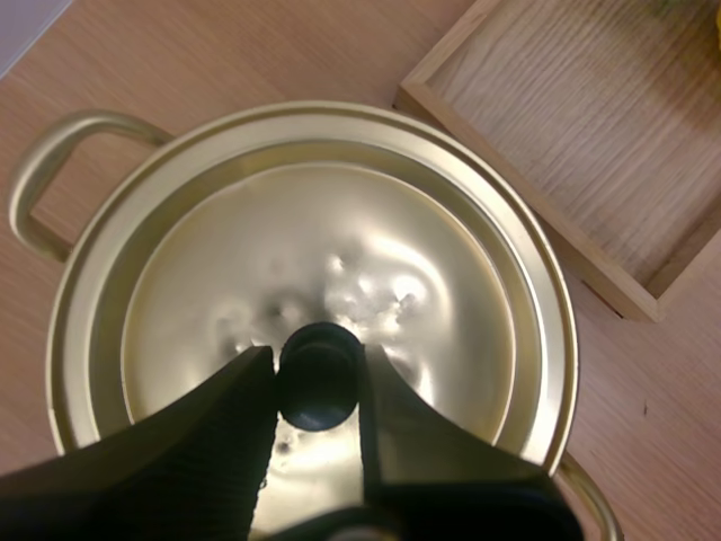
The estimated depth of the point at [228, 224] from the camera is 5.7 in.
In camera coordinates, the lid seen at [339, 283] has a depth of 5.8 in.
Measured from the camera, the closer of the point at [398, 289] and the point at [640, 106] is the point at [398, 289].
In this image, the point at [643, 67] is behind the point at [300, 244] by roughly 2.7 in.
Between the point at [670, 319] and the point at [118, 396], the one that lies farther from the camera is the point at [670, 319].
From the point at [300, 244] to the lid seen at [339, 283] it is 0.7 in.
